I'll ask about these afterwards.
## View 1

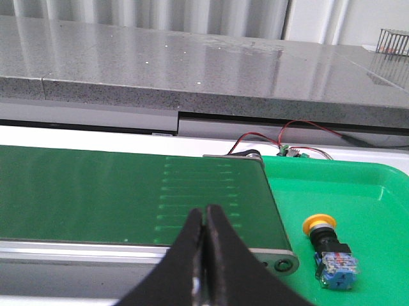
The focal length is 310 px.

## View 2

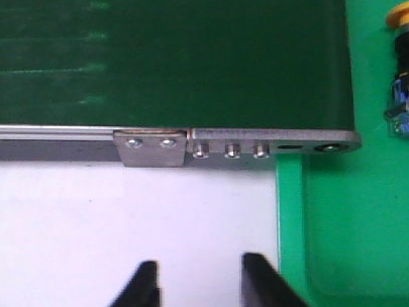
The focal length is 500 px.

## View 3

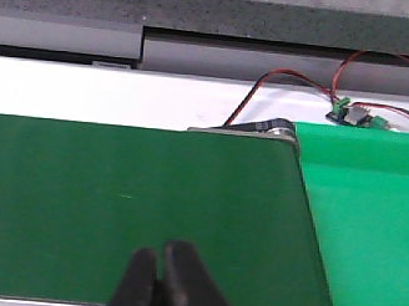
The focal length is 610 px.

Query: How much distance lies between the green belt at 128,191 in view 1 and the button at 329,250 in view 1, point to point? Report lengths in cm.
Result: 21.7
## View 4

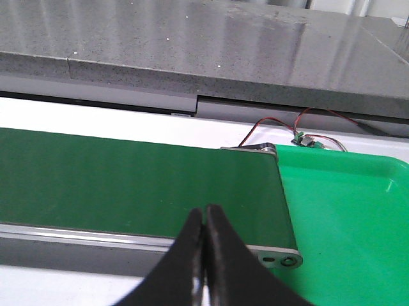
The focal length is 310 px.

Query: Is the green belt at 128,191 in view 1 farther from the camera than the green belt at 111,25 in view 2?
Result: Yes.
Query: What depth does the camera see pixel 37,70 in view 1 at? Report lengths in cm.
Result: 56.2
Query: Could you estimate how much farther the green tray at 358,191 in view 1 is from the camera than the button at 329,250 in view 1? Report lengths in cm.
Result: 14.9
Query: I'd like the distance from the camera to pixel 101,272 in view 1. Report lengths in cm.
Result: 28.0
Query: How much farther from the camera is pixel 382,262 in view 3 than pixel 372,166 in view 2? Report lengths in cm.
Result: 15.2
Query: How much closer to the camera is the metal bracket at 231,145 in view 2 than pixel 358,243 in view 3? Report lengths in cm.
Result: 23.0
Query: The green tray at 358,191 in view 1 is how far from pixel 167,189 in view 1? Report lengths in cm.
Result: 30.7
